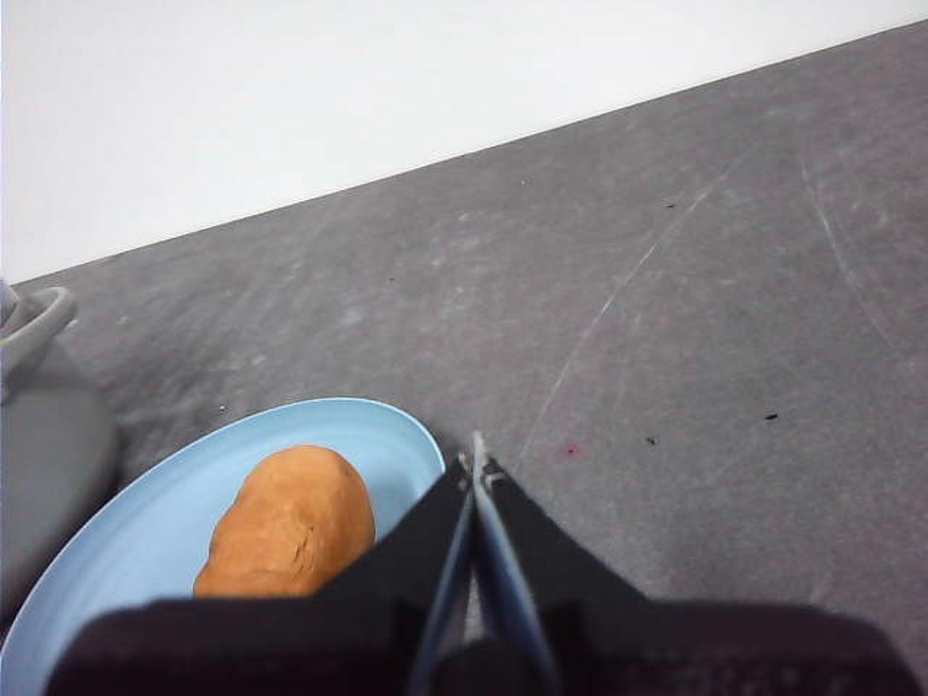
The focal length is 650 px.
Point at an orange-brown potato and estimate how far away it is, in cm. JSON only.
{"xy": [297, 522], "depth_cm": 24.3}
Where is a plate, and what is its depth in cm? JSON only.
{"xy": [139, 550], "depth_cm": 33.1}
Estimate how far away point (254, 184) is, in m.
0.80
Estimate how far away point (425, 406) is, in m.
0.38
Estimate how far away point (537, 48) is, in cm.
70.4
